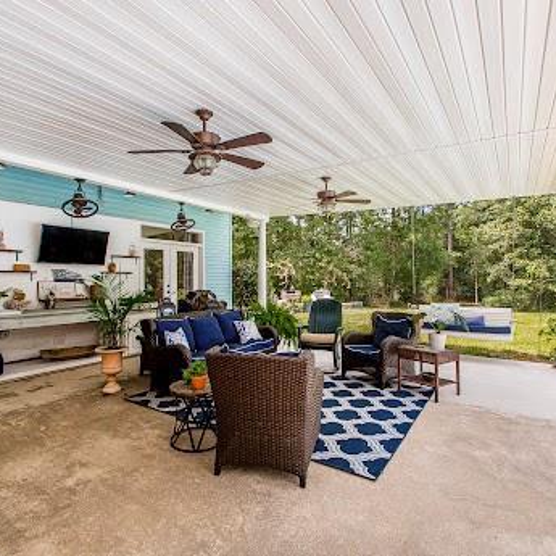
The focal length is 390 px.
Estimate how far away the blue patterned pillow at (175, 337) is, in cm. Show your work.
Edge pixels: (164, 339), (187, 339)
True span ≈ 27.2 cm
Span in pixels = 187 − 164 = 23 px
Depth = focal length × true span ÷ span in pixels = 390 × 27.2 ÷ 23 = 461.2 cm
